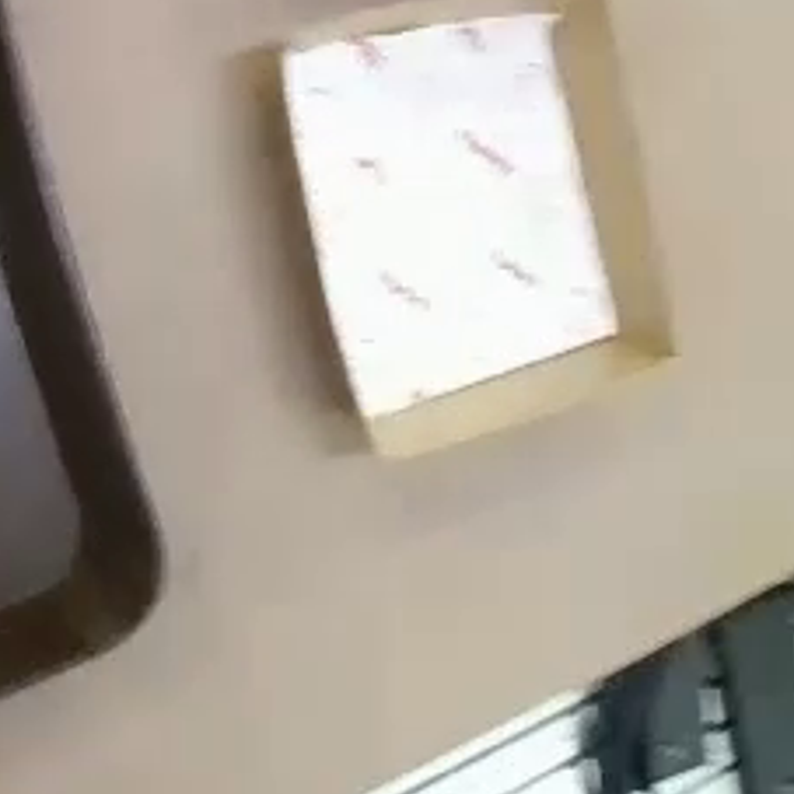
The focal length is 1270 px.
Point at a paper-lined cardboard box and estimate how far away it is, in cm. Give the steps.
Position in the image: (466, 159)
Endpoints: (431, 6), (526, 419)
Span in the image = sqrt((526 - 431)^2 + (419 - 6)^2) = 424 px
Real span: about 15.4 cm
Distance = focal length * real span / span in the image = 1270 * 15.4 / 424 = 46.1 cm
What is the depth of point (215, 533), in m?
0.416
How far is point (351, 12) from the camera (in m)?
0.413
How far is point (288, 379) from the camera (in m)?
0.423
